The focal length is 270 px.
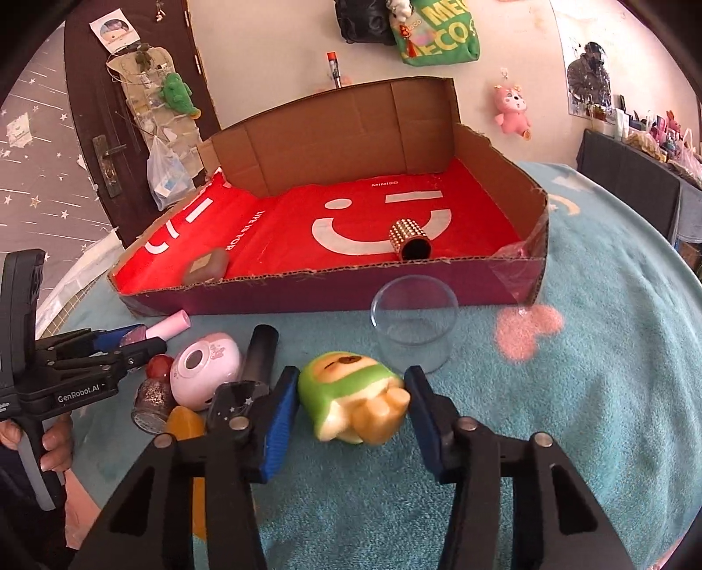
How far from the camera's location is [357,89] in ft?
0.856

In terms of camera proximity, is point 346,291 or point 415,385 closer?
point 415,385

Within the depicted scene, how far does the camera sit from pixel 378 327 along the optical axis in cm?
11.9

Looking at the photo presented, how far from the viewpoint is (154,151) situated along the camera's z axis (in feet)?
2.368

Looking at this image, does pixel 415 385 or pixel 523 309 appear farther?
pixel 523 309

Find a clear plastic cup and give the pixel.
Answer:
(413, 329)

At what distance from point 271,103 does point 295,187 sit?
3.511 ft

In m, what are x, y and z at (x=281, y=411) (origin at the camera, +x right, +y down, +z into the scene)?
(-0.025, 0.038, 0.088)

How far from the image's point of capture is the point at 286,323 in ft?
0.579

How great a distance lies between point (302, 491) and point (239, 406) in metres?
0.050

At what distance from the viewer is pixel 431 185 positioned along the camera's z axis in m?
0.298

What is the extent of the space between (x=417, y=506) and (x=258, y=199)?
431mm

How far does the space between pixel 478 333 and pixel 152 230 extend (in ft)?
1.121

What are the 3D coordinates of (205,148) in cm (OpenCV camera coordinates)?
(-22.6, -24.1, 31.9)

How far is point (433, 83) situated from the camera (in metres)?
0.236

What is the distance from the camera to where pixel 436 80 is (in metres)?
0.231

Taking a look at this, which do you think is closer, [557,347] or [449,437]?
[449,437]

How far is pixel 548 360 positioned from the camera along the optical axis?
111mm
